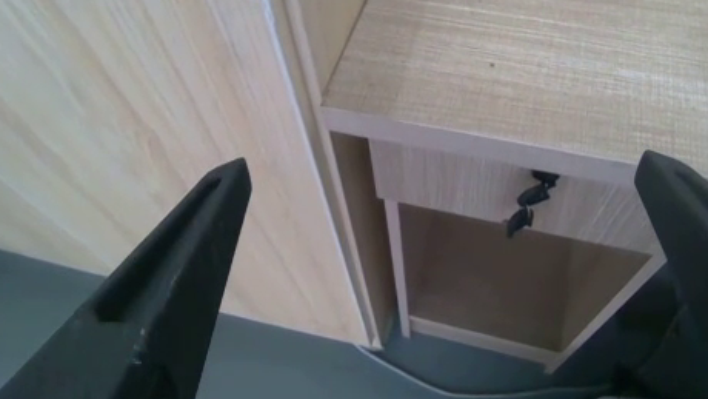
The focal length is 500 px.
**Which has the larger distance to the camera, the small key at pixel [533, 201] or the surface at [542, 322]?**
The surface at [542, 322]

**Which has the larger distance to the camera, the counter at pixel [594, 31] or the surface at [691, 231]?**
The counter at pixel [594, 31]

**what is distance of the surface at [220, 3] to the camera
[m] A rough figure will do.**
Roughly 0.27m

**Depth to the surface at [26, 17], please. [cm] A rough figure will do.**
Roughly 32cm

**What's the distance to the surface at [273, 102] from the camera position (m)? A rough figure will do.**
Roughly 0.33m

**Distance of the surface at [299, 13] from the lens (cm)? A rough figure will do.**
Roughly 28cm

